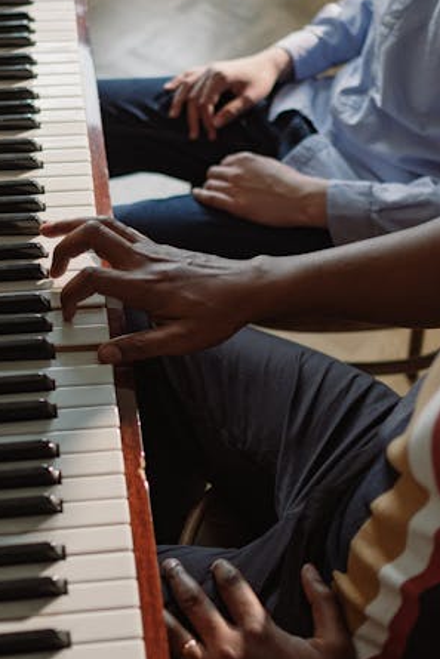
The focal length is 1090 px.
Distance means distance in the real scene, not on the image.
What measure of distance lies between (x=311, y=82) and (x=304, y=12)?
1.57 metres

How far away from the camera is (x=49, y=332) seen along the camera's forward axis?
51.5 inches

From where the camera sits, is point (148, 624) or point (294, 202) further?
point (294, 202)

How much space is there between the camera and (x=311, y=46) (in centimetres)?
206

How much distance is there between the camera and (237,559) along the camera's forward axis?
50.5 inches

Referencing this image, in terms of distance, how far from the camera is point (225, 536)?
1413 mm

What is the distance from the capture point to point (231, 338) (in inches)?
58.4

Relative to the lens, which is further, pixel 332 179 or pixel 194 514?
pixel 332 179

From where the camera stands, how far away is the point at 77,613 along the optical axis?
3.45ft

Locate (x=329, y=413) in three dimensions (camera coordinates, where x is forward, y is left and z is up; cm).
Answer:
(140, -14, -11)

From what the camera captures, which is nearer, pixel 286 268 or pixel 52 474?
pixel 52 474

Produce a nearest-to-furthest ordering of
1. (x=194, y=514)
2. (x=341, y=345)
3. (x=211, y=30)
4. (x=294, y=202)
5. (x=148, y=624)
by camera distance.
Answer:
(x=148, y=624), (x=194, y=514), (x=294, y=202), (x=341, y=345), (x=211, y=30)

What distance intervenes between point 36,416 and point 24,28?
80cm

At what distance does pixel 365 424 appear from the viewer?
1374 millimetres

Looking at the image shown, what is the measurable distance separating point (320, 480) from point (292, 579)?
5.4 inches

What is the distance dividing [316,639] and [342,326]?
0.66 m

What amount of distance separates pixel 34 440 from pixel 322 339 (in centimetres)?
151

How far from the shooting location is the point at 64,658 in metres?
1.02

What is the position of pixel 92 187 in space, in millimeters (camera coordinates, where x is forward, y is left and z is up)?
(1500, 177, 197)

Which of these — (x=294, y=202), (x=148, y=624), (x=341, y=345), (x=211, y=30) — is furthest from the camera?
(x=211, y=30)

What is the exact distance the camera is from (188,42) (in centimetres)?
338

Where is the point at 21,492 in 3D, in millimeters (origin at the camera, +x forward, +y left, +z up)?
(1135, 206, -169)

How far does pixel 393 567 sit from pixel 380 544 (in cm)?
4
